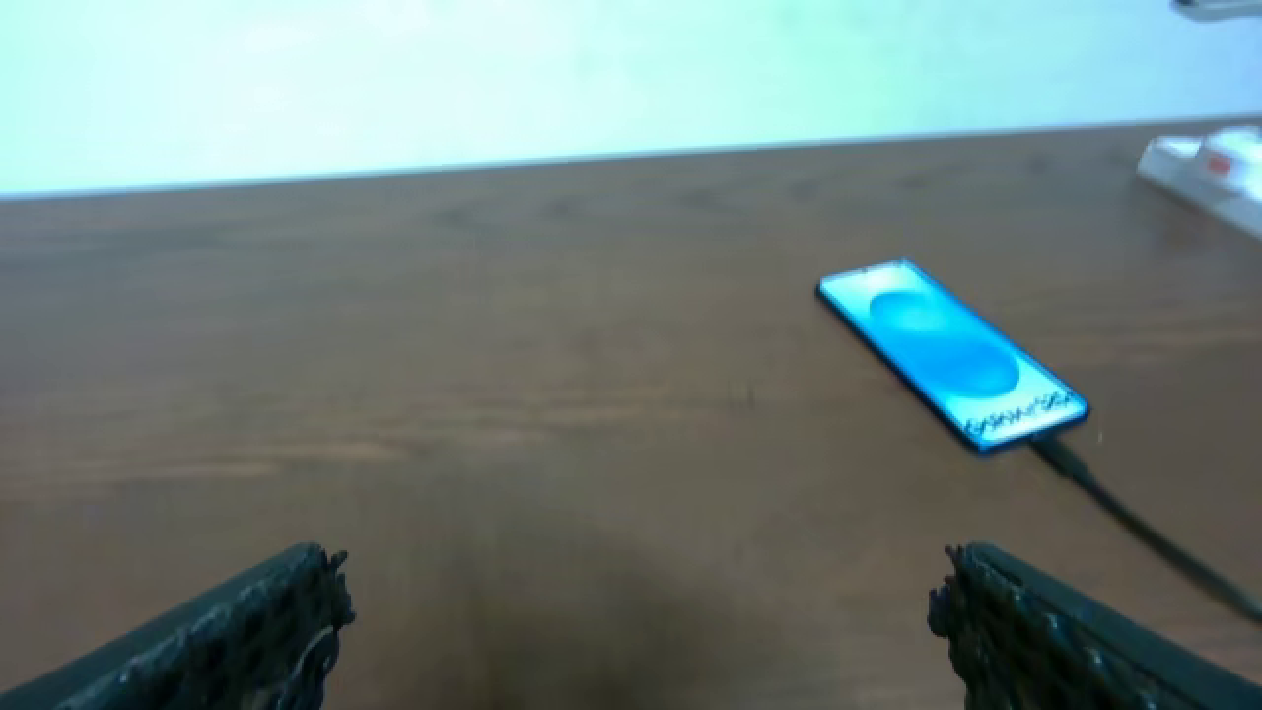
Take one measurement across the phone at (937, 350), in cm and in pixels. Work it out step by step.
Physical size ≈ 15.7 cm
Edges: (839, 273), (1042, 433)
Apparent size = √((1042 - 839)² + (433 - 273)²) = 258 px
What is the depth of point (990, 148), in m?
0.626
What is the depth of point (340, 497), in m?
0.294
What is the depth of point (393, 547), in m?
0.273
